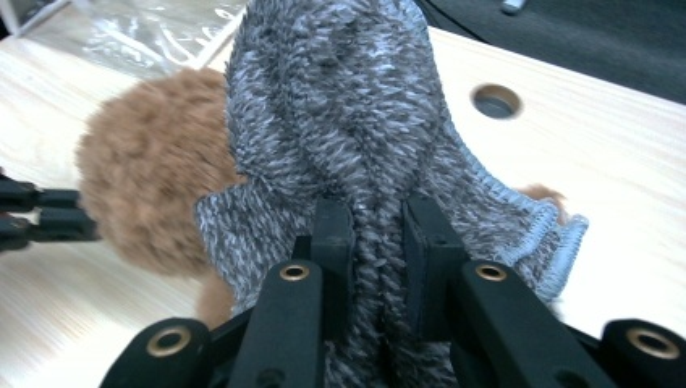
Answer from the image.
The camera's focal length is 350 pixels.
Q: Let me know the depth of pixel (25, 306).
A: 25.9 centimetres.
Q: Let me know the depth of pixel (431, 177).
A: 10.9 centimetres.
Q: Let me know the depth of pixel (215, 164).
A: 18.7 centimetres.
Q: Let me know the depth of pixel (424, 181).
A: 10.7 centimetres.
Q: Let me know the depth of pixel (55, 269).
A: 27.4 centimetres.
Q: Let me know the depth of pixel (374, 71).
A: 9.6 centimetres.
